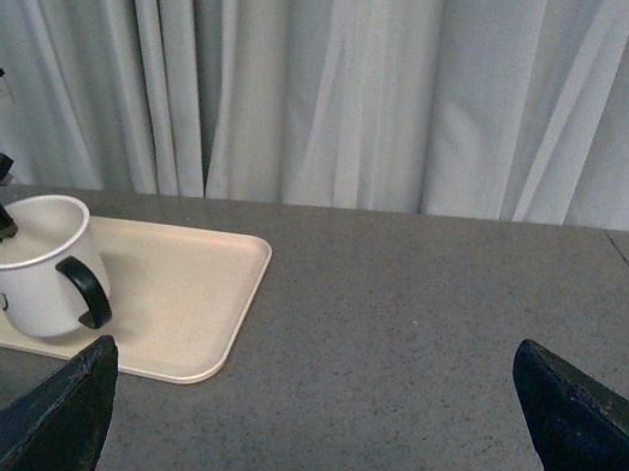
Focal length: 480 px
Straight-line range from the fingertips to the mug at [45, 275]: 13.4 in.
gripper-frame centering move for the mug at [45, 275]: 7.6 in left, 5.6 in down.
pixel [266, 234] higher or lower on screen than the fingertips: Higher.
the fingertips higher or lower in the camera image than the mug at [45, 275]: Lower.
